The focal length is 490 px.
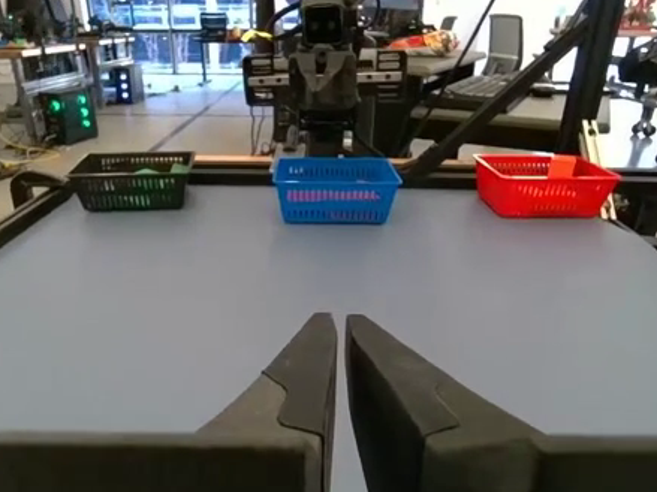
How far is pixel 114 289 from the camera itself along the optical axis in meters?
0.438

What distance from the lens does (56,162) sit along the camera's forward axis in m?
3.779

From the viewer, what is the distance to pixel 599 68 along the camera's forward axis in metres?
0.685

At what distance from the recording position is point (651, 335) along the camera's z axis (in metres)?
0.404

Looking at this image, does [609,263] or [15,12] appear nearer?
[609,263]

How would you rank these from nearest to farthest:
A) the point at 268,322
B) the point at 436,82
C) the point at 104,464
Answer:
the point at 104,464, the point at 268,322, the point at 436,82

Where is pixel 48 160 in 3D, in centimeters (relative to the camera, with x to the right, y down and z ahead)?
(-231.6, -70.6, 384.7)

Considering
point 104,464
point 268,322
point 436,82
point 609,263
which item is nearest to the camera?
point 104,464

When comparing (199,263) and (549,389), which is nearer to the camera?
(549,389)

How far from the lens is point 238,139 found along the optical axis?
167.36 inches

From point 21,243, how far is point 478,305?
490 mm

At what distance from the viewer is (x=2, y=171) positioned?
3597 mm

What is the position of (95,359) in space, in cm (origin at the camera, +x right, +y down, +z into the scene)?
(-17.4, 8.5, 34.6)

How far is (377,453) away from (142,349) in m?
0.323

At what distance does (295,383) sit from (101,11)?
5.713 metres

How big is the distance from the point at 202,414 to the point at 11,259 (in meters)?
0.327

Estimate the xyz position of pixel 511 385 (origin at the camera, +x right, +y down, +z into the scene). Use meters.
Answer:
(0.125, 0.096, 0.341)

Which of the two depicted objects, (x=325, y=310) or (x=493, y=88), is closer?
(x=325, y=310)

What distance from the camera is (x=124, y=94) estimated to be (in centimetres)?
519.2

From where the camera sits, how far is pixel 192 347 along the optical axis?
0.365 meters

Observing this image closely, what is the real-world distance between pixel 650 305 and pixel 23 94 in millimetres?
5010

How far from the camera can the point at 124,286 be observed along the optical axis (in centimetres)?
44.5

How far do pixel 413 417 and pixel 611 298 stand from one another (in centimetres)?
46.7
